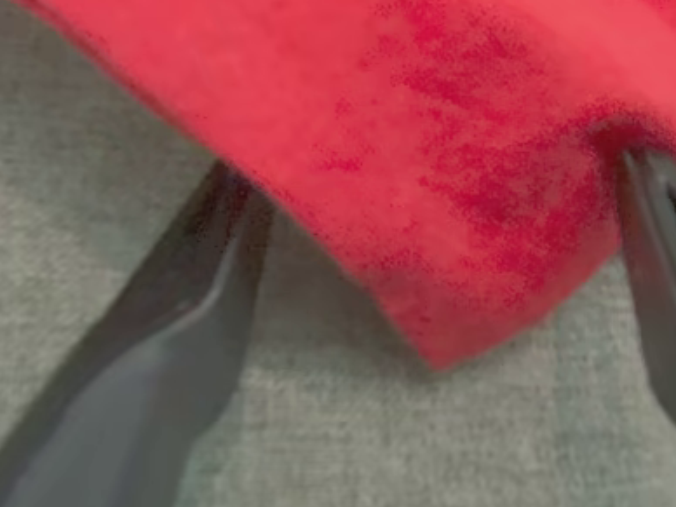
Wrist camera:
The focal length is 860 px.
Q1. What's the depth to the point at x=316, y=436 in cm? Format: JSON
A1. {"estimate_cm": 10.3}

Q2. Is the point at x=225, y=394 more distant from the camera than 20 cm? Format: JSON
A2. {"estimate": false}

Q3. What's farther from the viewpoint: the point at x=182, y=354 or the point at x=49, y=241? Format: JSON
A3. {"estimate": "point at x=49, y=241"}

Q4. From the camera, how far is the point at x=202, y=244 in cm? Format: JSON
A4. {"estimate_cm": 8.8}

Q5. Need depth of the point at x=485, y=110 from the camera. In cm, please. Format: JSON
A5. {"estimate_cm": 9.4}

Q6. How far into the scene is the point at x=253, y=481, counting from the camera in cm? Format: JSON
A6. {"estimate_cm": 10.0}

